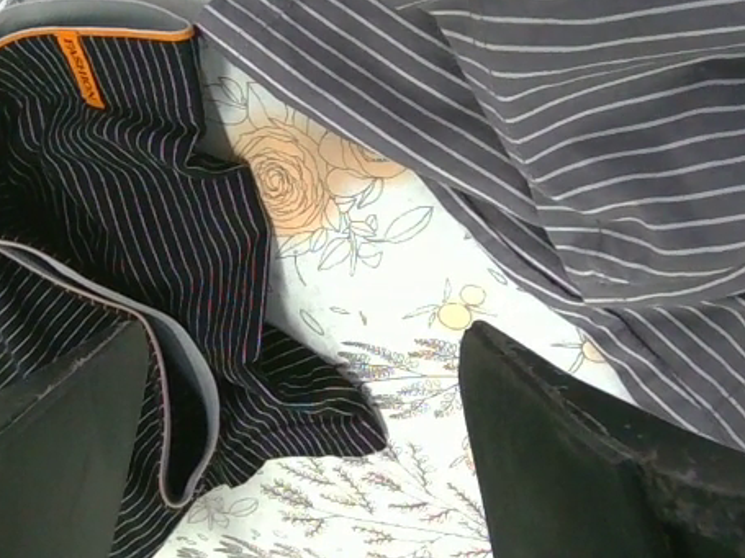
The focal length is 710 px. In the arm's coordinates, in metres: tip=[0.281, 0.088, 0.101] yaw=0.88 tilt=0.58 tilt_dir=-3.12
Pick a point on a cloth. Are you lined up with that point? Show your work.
Cloth: at (105, 225)
Spot straight below the gripper: (420, 181)
Offset right in the image ≈ -0.117 m
Offset up in the image ≈ -0.029 m
Image right, in the arm's axes = (cos(yaw), sin(yaw)) = (cos(0.88), sin(0.88)) = (0.637, 0.771)
Image up, in the arm's axes = (-sin(yaw), cos(yaw)) = (-0.771, 0.637)
Move = offset right · image right + offset up · image up = -0.117 · (0.637, 0.771) + (-0.029) · (-0.771, 0.637) = (-0.052, -0.109) m
New position = tip + move = (0.281, 0.088) + (-0.052, -0.109) = (0.229, -0.021) m
Length of the move = √((-0.052)² + (-0.109)²) = 0.121 m
Lined up (within 0.02 m)? 0.121 ≥ 0.02, so no
